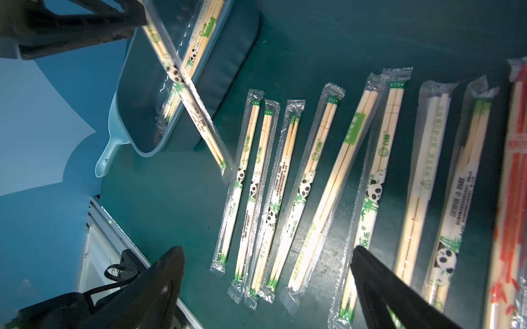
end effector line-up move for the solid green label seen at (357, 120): Right by 3.4 inches, up by 1.6 inches
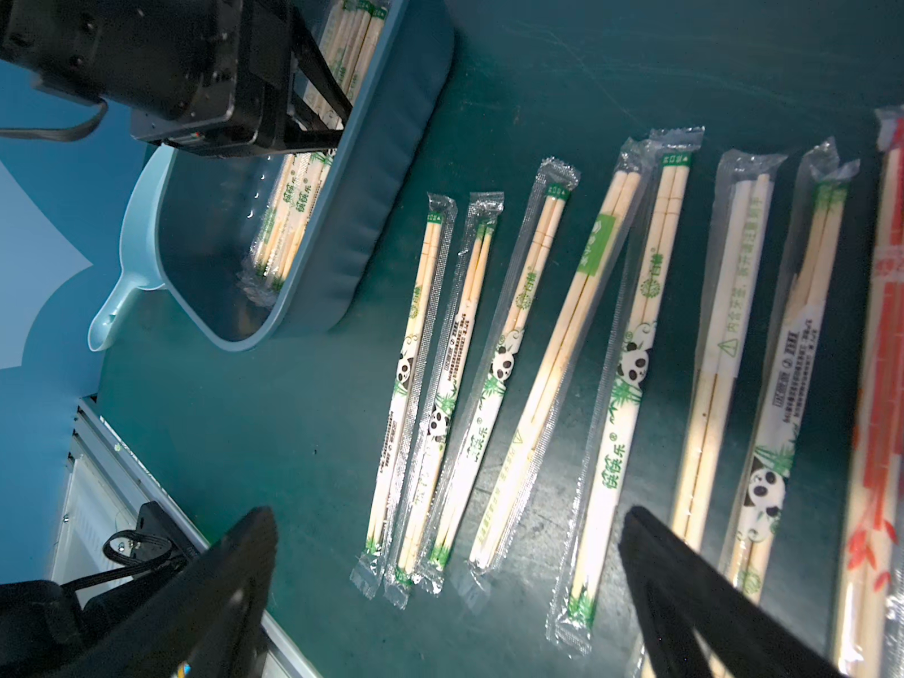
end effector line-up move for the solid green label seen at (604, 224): Right by 3.1 inches, up by 1.8 inches
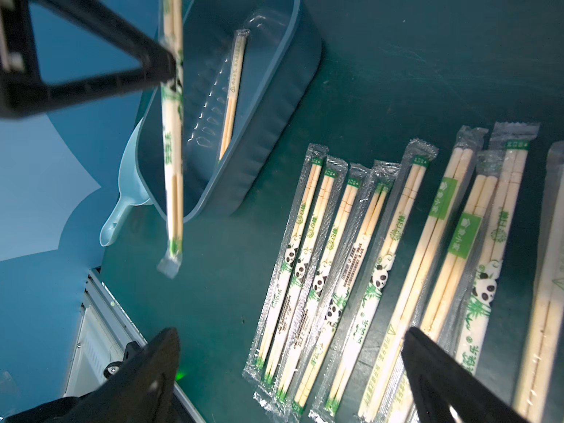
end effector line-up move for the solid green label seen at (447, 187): Right by 4.4 inches, up by 0.9 inches
